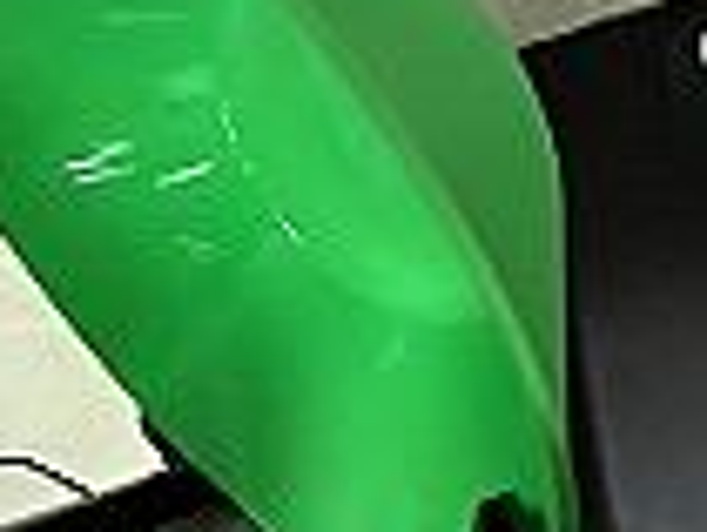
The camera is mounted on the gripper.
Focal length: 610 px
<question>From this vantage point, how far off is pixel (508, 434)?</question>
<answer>149 millimeters</answer>
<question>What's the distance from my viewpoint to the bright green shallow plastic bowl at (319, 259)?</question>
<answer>219 millimeters</answer>
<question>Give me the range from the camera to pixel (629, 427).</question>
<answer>389 millimeters</answer>
